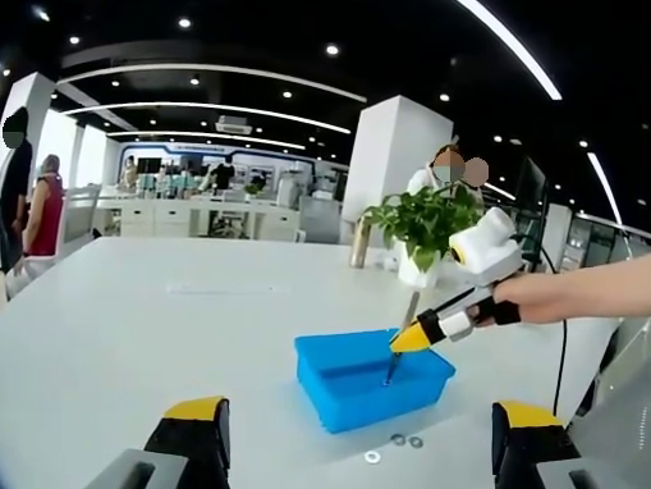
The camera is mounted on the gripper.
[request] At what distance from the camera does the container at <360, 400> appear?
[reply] approximately 8.7 inches
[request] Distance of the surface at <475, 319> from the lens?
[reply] approximately 9.9 inches
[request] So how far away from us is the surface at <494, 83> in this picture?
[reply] approximately 79.1 inches
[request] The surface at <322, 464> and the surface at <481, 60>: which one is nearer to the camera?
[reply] the surface at <322, 464>
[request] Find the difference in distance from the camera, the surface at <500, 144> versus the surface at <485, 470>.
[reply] approximately 120.9 inches
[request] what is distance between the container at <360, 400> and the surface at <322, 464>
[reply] approximately 2.9 inches
